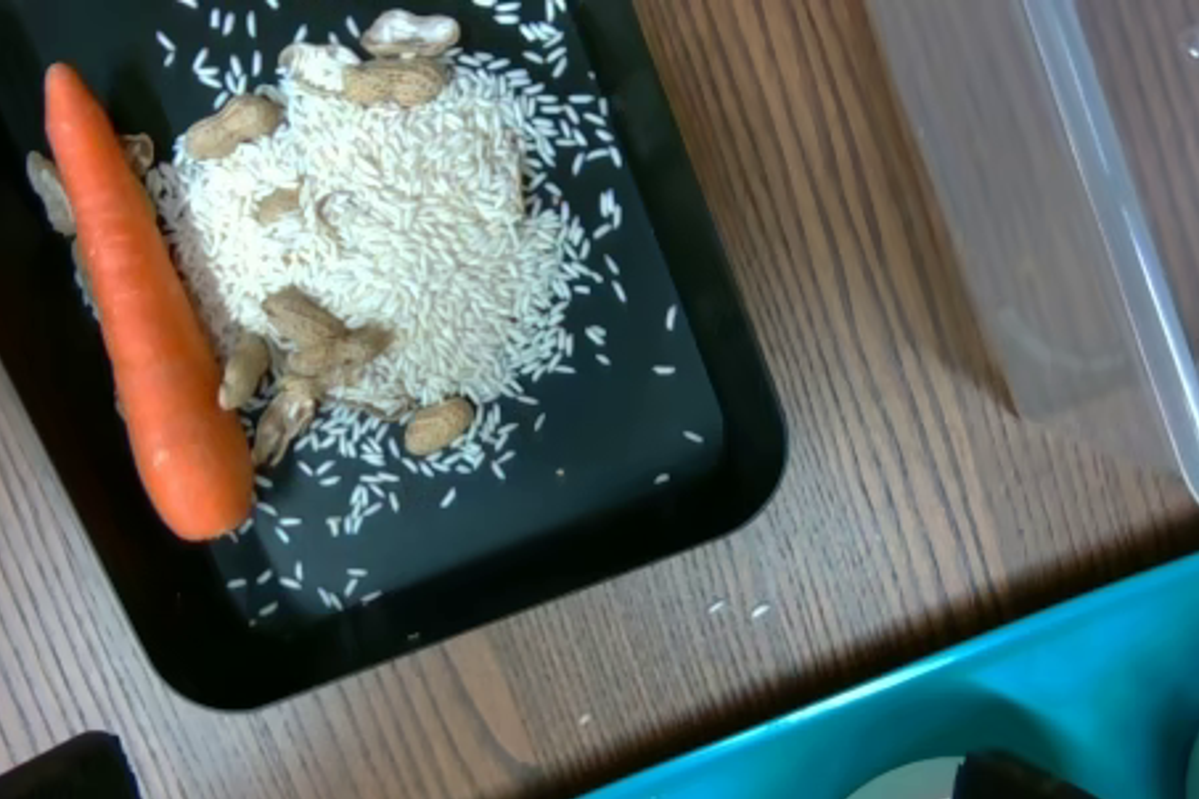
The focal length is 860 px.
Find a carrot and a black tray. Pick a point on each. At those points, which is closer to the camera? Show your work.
Carrot: pixel (186, 435), depth ≈ 23.9 cm
Black tray: pixel (562, 527), depth ≈ 26.8 cm
Comparison: 23.9 < 26.8
Closer: carrot
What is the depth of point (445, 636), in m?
0.250
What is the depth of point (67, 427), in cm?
24.1
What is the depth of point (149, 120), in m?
0.250
